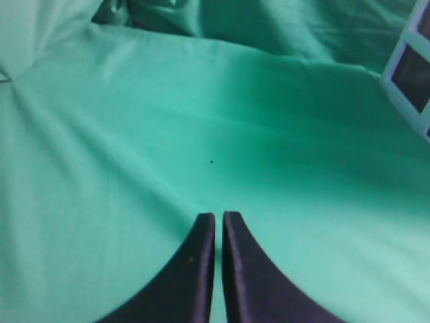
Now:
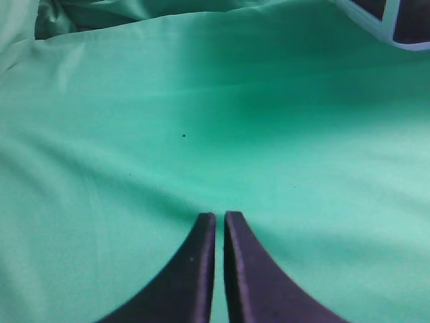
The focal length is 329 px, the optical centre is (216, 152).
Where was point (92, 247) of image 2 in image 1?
[102, 245]
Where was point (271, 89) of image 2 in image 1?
[301, 143]
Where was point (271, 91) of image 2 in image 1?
[301, 146]
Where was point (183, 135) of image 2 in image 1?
[211, 161]
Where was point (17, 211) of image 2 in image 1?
[38, 185]
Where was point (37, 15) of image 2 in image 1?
[102, 1]
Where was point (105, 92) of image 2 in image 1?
[146, 95]
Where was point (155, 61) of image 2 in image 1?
[199, 80]
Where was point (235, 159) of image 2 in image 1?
[255, 201]
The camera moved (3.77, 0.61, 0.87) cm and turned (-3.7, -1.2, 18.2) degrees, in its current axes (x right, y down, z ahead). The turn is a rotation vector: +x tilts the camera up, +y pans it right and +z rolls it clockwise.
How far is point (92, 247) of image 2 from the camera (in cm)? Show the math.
Match in image 1: (102, 245)
Lens distortion: small
With the camera's turn undone = (102, 245) rotated by (3.7, 1.2, -18.2) degrees = (142, 251)
Shift in x = 142 − 92 = 50 px
Pixels from centre = 142 − 216 = -74 px
Depth = (focal length × move right − pixels from centre × move ahead) / shift = (329 × 3.77 − (-74) × 0.87) / 50 = (1240.33 − (-64.38)) / 50 = 1304.71 / 50 = 26.1 cm
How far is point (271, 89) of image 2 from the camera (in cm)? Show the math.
Match in image 1: (301, 143)
Lens distortion: small
With the camera's turn undone = (301, 143) rotated by (3.7, 1.2, -18.2) degrees = (298, 94)
Shift in x = 298 − 271 = 27 px
Pixels from centre = 298 − 216 = 82 px
Depth = (focal length × move right − pixels from centre × move ahead) / shift = (329 × 3.77 − 82 × 0.87) / 27 = (1240.33 − 71.34) / 27 = 1168.99 / 27 = 43.3 cm
